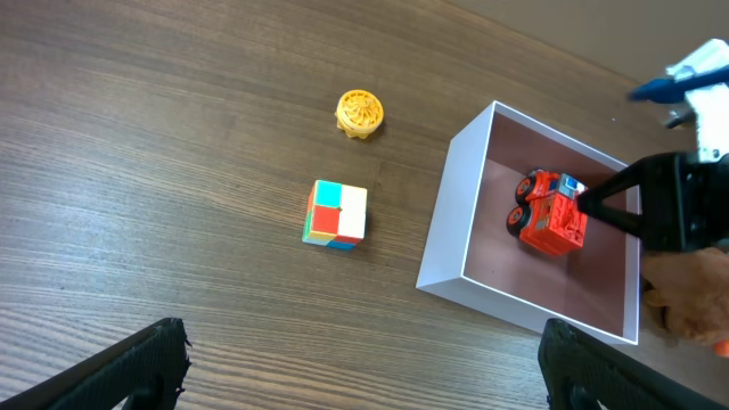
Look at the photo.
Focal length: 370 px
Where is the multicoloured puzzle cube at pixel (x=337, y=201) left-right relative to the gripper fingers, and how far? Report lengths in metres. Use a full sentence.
To be in line with the multicoloured puzzle cube at pixel (x=337, y=201), the fingertips should slide 0.025 metres to the left.
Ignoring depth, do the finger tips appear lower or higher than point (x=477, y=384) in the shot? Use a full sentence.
The finger tips are higher in the shot.
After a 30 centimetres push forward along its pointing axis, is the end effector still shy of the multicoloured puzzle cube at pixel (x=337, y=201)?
no
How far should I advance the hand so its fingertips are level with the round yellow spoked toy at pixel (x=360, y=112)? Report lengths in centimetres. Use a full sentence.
Looking down the gripper's axis, the fingertips are behind the round yellow spoked toy at pixel (x=360, y=112) by 33.9 centimetres.
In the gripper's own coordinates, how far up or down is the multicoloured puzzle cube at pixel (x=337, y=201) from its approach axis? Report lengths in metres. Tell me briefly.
The gripper should go 0.072 metres down.
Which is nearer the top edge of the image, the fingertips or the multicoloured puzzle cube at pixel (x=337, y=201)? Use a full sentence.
The multicoloured puzzle cube at pixel (x=337, y=201) is nearer the top of the image than the fingertips.
